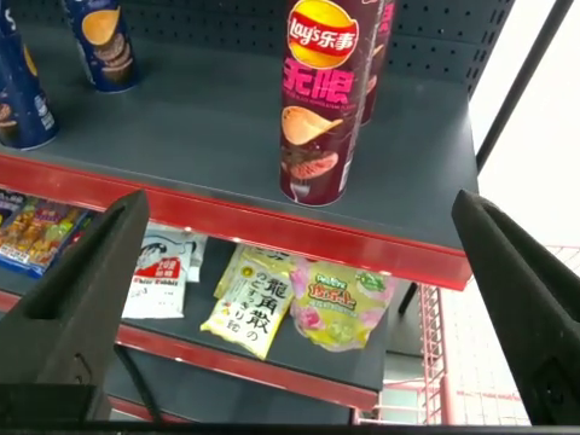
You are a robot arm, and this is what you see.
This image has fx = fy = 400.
what depth is pixel [41, 185] at
Use cm. Looks like 42.0 centimetres.
Does pixel [172, 199] or the maroon can at [324, 103] sit farther from the camera? Pixel [172, 199] is further away.
From the camera, how far is pixel [238, 271]? Use cm. Roughly 78.3 centimetres from the viewpoint.
